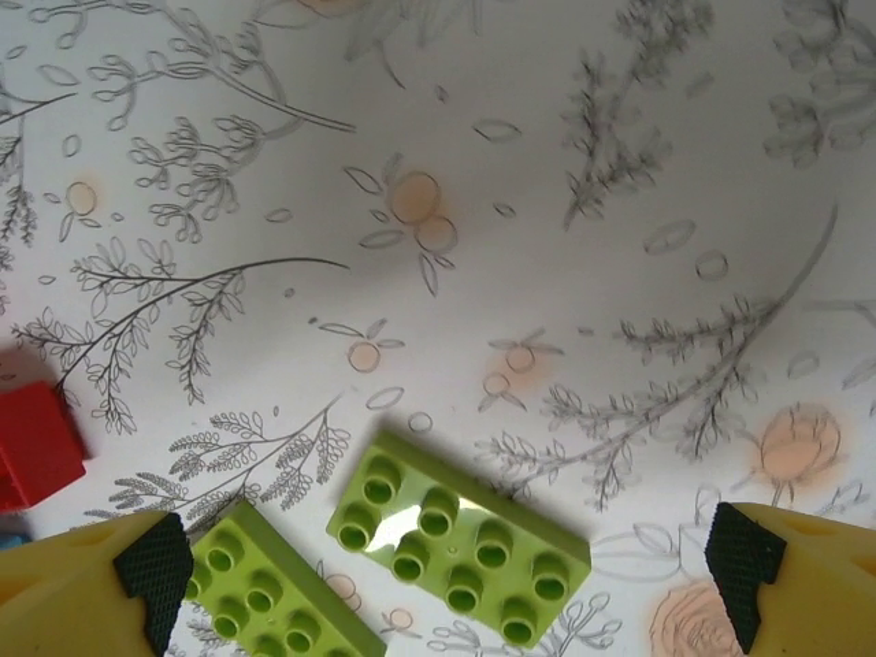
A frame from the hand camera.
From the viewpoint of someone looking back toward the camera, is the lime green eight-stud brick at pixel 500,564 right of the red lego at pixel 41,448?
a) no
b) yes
a

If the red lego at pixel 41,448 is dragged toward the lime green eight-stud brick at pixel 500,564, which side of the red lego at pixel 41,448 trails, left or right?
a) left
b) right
a

